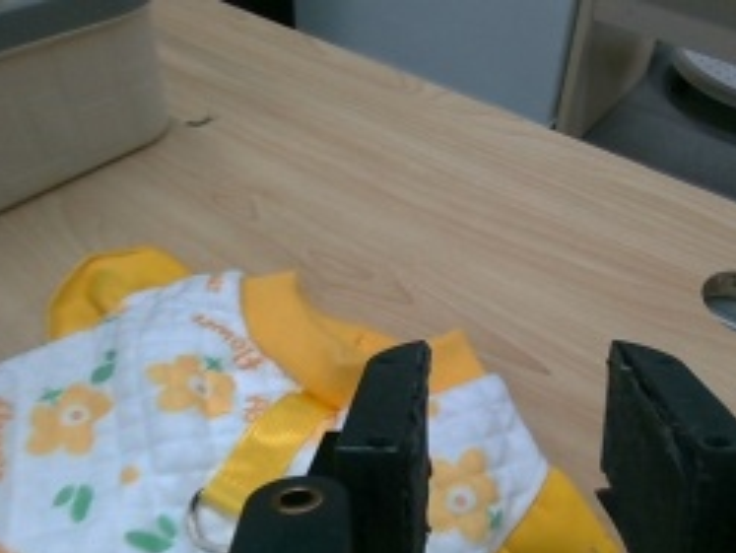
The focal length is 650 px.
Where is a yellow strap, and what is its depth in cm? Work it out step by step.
Location: (279, 433)
Endpoints: (217, 508), (311, 397)
Span in pixels = sqrt((311 - 217)^2 + (508 - 397)^2) = 145 px
Actual span ≈ 4.9 cm
Depth = focal length * actual span / span in pixels = 650 * 4.9 / 145 = 22.0 cm
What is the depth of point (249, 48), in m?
0.460
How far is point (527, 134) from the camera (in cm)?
41.1
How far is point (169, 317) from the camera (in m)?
0.244
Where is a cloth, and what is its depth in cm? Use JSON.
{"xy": [22, 480], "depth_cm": 20.8}
